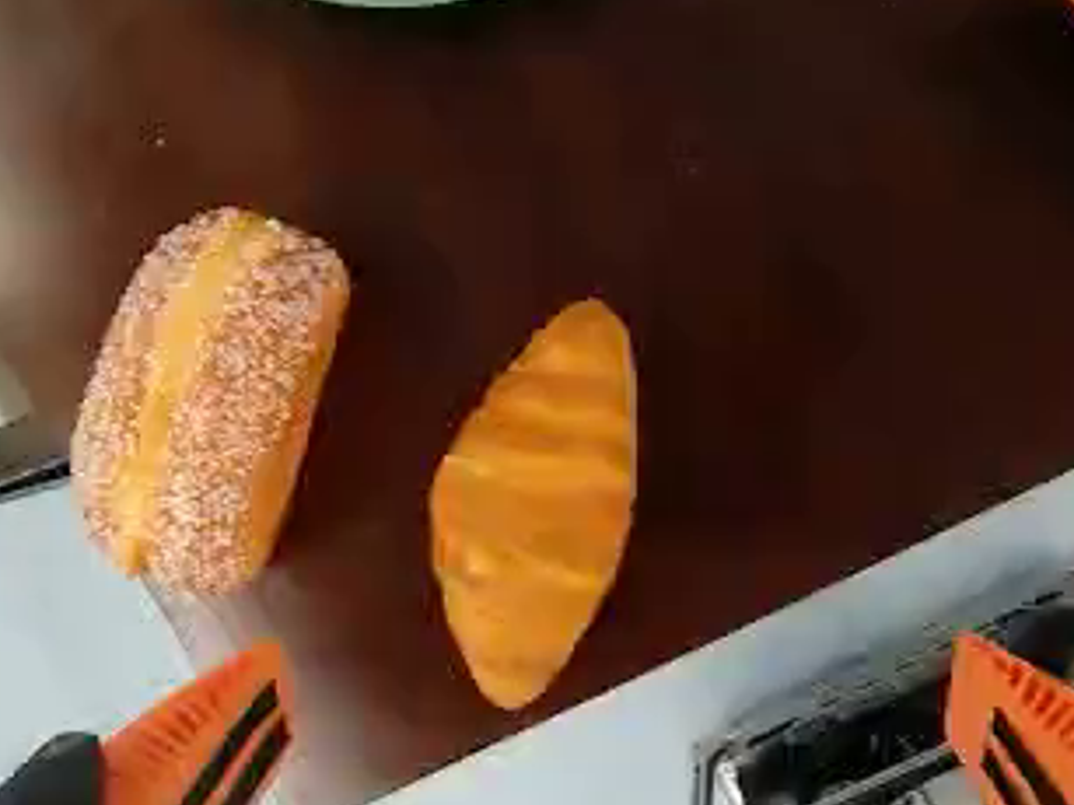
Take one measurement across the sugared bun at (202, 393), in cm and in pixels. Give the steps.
Real size ≈ 12.2 cm
Endpoints: (150, 573), (255, 213)
Size in pixels = sqrt((255 - 150)^2 + (573 - 213)^2) = 375 px
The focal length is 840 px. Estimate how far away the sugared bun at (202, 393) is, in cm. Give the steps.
Distance = focal length * real size / size in pixels = 840 * 12.2 / 375 = 27.3 cm
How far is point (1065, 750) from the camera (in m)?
0.138
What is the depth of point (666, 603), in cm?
30.7
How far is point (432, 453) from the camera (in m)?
0.308
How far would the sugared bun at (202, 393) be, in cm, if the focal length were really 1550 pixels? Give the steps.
Distance = focal length * real size / size in pixels = 1550 * 12.2 / 375 = 50.4 cm
